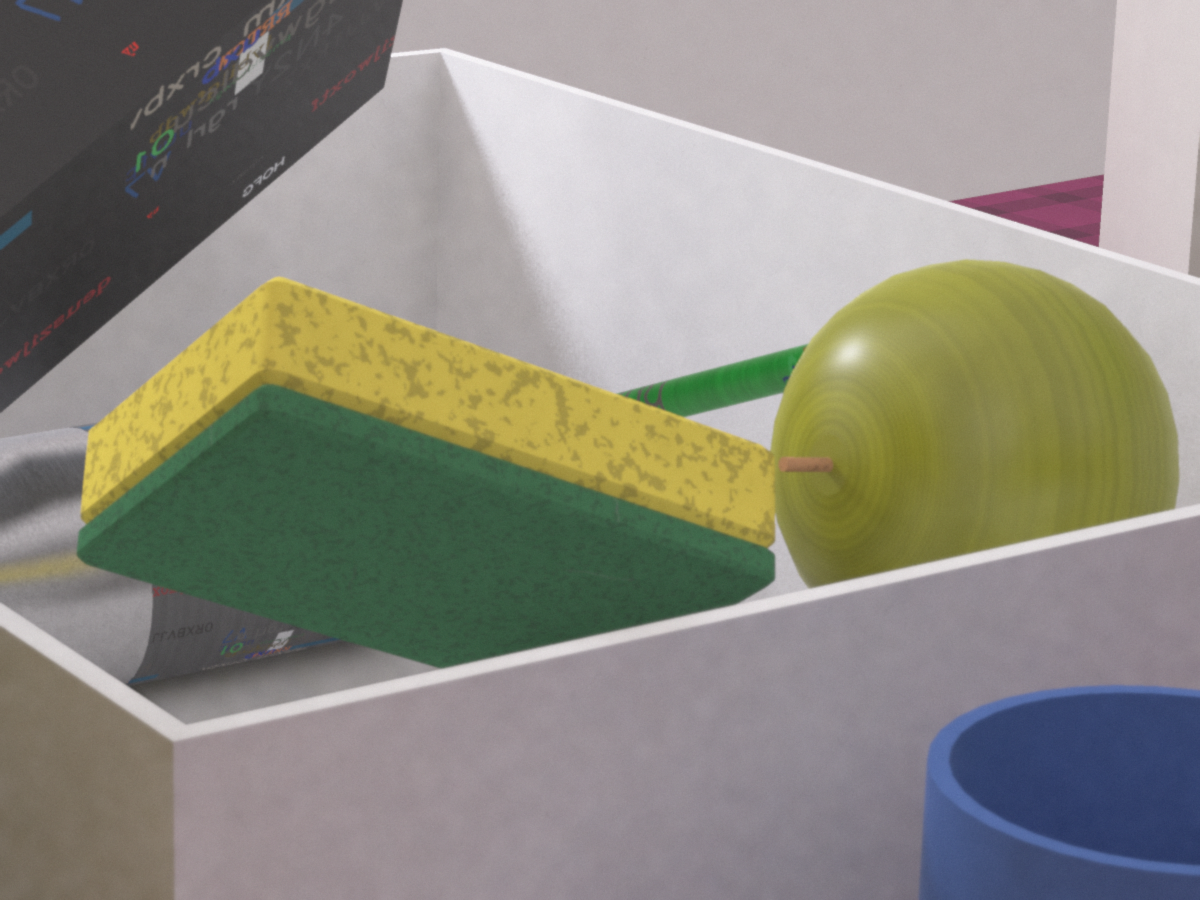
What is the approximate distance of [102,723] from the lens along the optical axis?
0.47 metres

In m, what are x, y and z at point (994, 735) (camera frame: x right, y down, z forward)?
(0.057, 0.041, 0.494)

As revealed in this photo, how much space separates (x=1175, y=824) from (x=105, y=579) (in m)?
0.31

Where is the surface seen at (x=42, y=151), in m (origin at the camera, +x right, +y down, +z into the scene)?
(-0.111, -0.059, 0.679)

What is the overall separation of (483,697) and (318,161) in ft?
1.47

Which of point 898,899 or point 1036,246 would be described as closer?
point 898,899

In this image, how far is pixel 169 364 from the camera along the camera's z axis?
1.818ft

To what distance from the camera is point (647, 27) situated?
384.8 cm

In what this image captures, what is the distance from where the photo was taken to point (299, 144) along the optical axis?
78.6cm

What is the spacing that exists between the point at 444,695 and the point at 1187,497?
0.915 ft

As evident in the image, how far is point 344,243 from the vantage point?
0.92 m

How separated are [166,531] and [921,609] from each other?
0.12 m

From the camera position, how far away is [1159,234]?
0.93 m

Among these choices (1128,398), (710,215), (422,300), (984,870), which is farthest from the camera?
(422,300)

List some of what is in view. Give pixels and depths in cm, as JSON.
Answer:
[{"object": "sponge", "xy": [417, 488], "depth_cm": 54.0}]

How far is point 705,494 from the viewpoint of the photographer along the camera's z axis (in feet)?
1.85

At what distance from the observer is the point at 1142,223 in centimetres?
99.3

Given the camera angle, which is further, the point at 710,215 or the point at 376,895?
the point at 710,215
